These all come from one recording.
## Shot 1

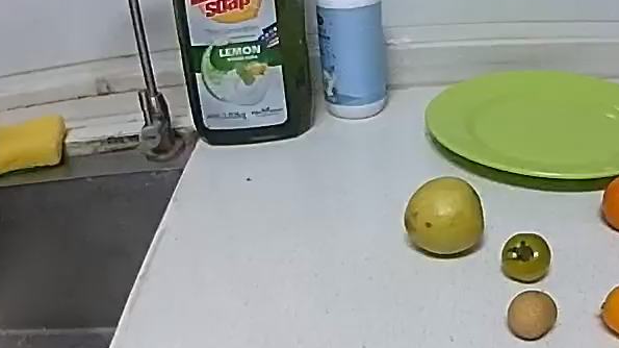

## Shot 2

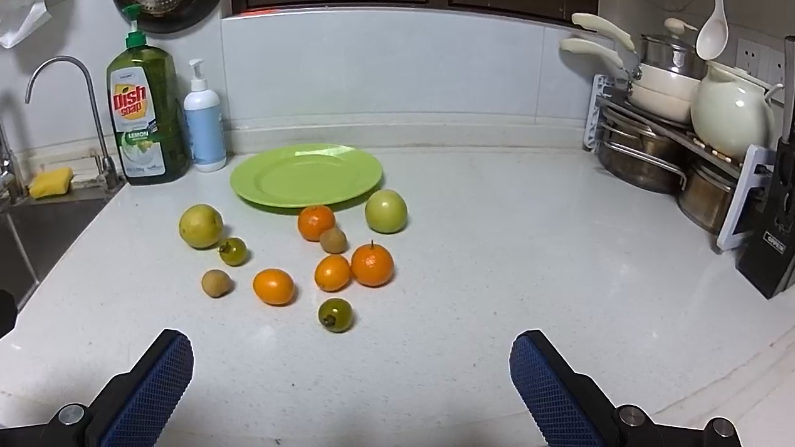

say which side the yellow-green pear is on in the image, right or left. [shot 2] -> Left.
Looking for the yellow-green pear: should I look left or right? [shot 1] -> Right.
